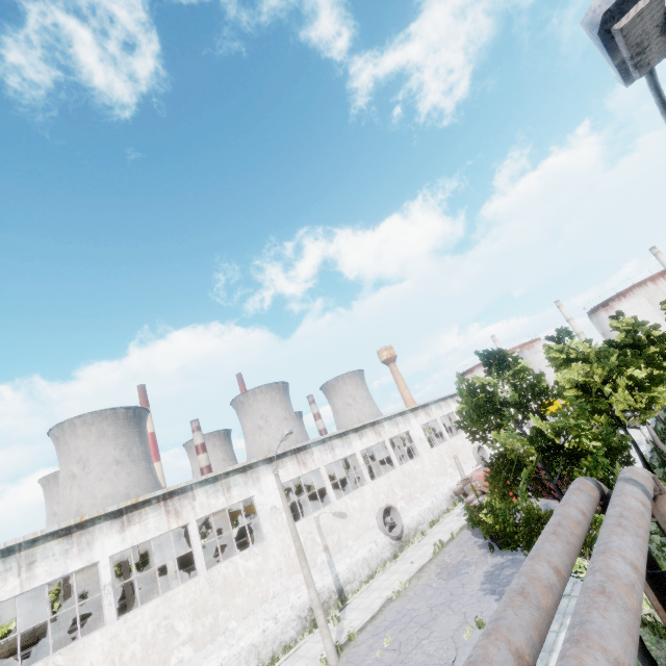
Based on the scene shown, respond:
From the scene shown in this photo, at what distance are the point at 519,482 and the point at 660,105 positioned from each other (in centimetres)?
954

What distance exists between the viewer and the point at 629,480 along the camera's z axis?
22.5 feet

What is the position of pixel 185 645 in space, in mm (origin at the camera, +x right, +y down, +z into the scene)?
(-6968, 14798, 15758)

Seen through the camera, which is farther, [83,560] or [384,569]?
[384,569]

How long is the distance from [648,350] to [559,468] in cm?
4472

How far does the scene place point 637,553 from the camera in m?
4.82

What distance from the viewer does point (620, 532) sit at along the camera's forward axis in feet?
16.9

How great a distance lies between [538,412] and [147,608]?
19073 mm

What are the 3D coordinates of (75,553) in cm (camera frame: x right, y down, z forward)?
(-1167, 998, 1509)

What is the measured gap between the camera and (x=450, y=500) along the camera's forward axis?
3216 cm

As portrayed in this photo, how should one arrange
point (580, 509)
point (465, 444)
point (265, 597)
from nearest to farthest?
point (580, 509) < point (265, 597) < point (465, 444)

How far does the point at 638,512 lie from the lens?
575cm

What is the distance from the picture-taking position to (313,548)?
2175 centimetres

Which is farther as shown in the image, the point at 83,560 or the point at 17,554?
the point at 83,560

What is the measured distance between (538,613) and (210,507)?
19.0 metres

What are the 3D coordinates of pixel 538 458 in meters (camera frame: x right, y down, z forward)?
(5.62, 3.43, 9.10)

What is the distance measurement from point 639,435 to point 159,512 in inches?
1516

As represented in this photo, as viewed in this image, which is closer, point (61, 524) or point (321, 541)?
point (61, 524)

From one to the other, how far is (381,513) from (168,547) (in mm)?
14756

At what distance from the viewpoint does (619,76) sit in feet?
9.73

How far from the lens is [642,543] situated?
5.08 m

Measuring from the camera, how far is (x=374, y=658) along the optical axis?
14.4 metres

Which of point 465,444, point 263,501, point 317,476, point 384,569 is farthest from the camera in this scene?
point 317,476
